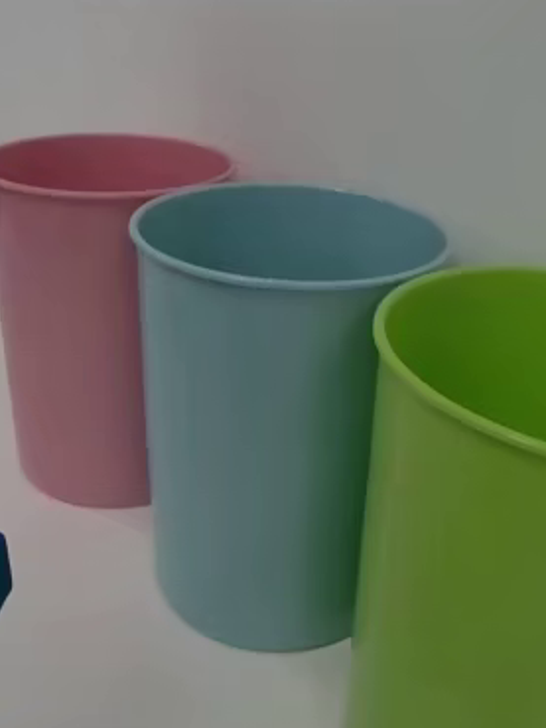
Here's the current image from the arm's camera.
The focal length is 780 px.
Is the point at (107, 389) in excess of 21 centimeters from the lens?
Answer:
yep
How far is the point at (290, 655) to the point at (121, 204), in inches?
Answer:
around 10.5 inches
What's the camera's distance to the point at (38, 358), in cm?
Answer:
around 49.0 centimeters
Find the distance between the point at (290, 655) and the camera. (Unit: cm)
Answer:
around 43.3 centimeters
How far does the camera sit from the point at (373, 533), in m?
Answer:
around 0.314 meters
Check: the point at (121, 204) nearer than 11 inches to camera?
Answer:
nope
